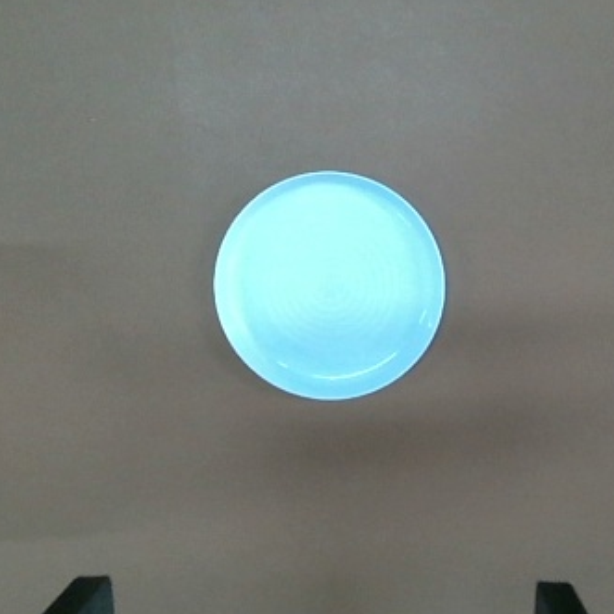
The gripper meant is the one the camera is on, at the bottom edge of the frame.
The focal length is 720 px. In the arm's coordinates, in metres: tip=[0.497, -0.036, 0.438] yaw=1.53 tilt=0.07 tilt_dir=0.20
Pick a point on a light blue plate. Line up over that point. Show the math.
Light blue plate: pixel (329, 284)
Spot straight below the gripper: (351, 311)
Gap right in the picture ≈ -0.018 m
Gap up in the picture ≈ 0.023 m
Picture right, in the arm's axes = (cos(yaw), sin(yaw)) = (cos(1.53), sin(1.53)) = (0.041, 0.999)
Picture up, in the arm's axes = (-sin(yaw), cos(yaw)) = (-0.999, 0.041)
Move = gap right × picture right + gap up × picture up = -0.018 × (0.041, 0.999) + 0.023 × (-0.999, 0.041) = (-0.024, -0.017) m
New position = tip + move = (0.497, -0.036) + (-0.024, -0.017) = (0.473, -0.053) m
Distance to move = √((-0.024)² + (-0.017)²) = 0.029 m
Lined up already (within 0.02 m)? 0.029 ≥ 0.02, so no
